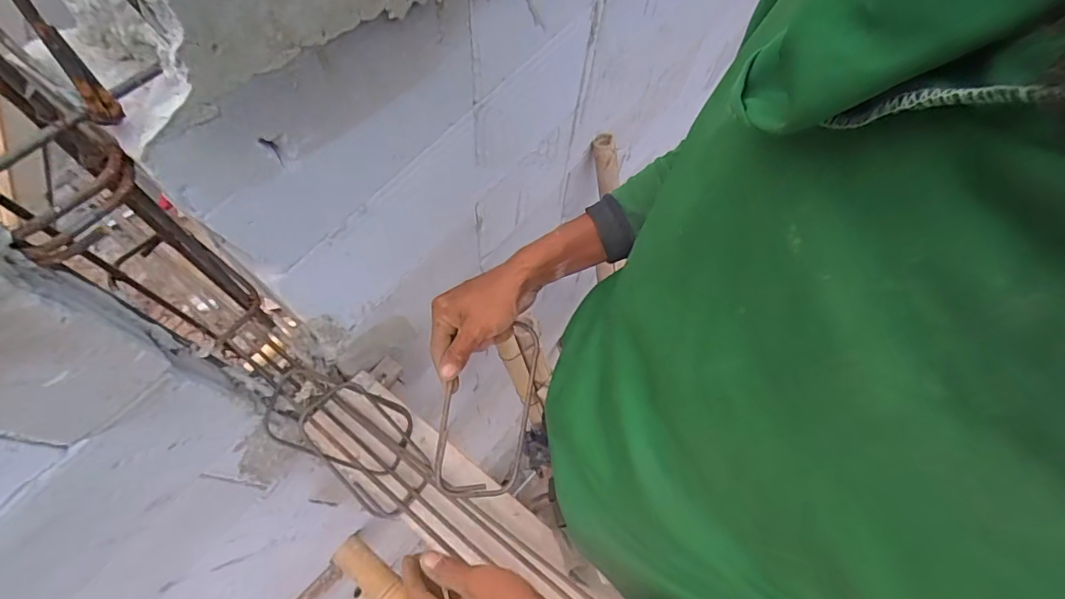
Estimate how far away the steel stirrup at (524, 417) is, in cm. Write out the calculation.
Endpoints: (518, 320), (503, 495)
Actual size: about 19.1 cm
Apparent size = sqrt((518 - 503)^2 + (495 - 320)^2) = 176 px
Focal length: about 500 px
Depth = focal length * actual size / apparent size = 500 * 19.1 / 176 = 54.3 cm
